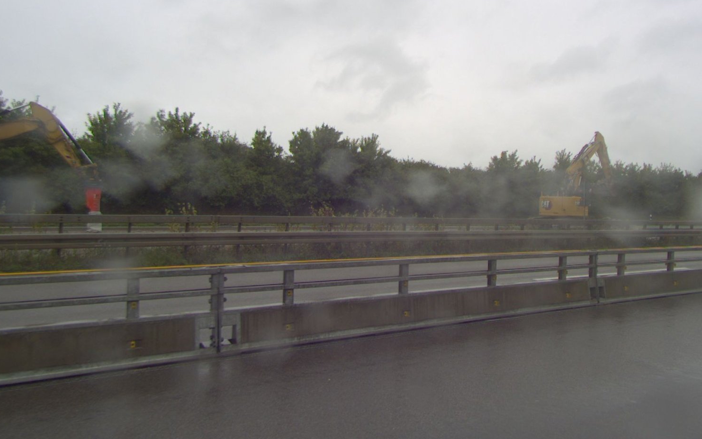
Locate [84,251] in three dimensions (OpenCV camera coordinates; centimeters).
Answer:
(-614, 69, 1098)

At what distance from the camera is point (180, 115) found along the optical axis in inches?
1476

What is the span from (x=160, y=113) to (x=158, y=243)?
26.5 metres

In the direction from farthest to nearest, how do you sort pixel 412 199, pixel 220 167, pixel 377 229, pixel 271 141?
pixel 412 199 > pixel 271 141 > pixel 220 167 > pixel 377 229

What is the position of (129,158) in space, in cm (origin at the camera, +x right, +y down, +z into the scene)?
(-1576, -421, 3356)

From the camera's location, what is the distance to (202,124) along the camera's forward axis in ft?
122

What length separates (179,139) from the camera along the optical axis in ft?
117

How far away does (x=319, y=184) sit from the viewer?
39.7m

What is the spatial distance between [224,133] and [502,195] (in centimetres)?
3005

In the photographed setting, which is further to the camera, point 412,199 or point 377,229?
point 412,199

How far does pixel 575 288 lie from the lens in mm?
7258

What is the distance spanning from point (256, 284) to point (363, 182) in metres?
34.1

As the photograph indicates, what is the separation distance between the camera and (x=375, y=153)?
43.6 metres

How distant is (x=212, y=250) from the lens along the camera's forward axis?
12041mm

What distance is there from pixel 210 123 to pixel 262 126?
167 inches

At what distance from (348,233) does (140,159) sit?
25320mm

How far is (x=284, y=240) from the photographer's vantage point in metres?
12.8

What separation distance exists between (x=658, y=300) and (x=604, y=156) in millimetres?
37375

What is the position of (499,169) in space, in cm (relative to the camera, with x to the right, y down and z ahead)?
(1710, -554, 5283)

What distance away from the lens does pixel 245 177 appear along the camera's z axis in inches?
1427

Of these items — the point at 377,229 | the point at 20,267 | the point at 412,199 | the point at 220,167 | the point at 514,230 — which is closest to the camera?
the point at 20,267

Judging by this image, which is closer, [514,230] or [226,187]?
[514,230]
